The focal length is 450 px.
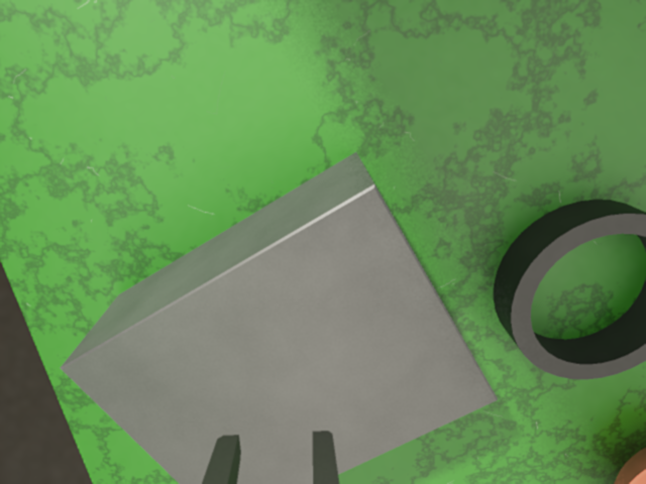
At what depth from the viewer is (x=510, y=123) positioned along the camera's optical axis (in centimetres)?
21.6

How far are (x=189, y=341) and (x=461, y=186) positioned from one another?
0.490ft

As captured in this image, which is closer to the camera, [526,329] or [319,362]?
[319,362]

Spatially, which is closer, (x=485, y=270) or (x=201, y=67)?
(x=201, y=67)

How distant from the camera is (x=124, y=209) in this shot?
225 mm

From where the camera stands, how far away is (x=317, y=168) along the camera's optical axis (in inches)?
8.71

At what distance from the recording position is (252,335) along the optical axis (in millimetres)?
181

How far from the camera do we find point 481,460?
0.980 feet

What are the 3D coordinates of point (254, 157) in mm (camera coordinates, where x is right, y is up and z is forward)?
(-33, 41, 218)

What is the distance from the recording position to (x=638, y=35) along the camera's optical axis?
204 mm

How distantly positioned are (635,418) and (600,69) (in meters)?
0.22

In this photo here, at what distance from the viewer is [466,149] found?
0.723ft

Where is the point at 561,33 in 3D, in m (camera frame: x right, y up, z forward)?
(0.108, 0.094, 0.202)

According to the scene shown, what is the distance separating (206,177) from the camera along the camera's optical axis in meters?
0.22

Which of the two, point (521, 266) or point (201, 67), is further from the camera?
point (521, 266)

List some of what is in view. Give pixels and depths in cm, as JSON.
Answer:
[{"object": "box", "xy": [284, 341], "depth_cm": 18.2}]

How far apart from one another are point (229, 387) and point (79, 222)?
4.60 inches

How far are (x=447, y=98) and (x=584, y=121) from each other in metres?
0.07
